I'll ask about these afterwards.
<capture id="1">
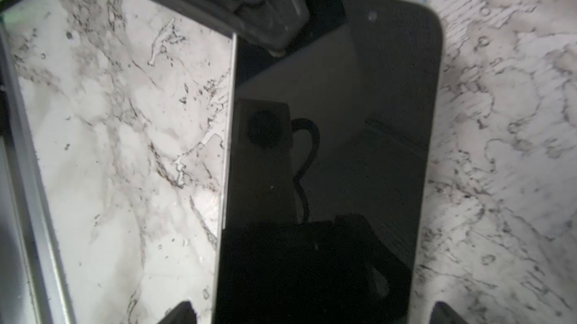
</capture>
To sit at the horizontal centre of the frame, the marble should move left.
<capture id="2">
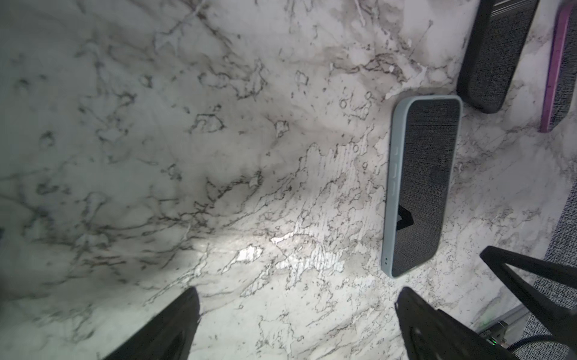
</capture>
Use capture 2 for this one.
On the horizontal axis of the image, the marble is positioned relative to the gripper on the left.
